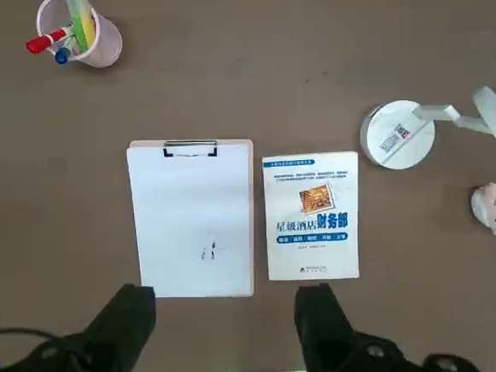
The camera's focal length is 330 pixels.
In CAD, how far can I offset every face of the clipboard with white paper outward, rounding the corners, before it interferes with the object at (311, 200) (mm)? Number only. 21
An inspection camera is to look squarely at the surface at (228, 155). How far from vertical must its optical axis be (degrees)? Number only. 1
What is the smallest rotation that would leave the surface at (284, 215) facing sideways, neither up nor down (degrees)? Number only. 87
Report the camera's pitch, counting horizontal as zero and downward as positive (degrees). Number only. 78
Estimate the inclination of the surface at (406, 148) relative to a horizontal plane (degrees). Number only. 3
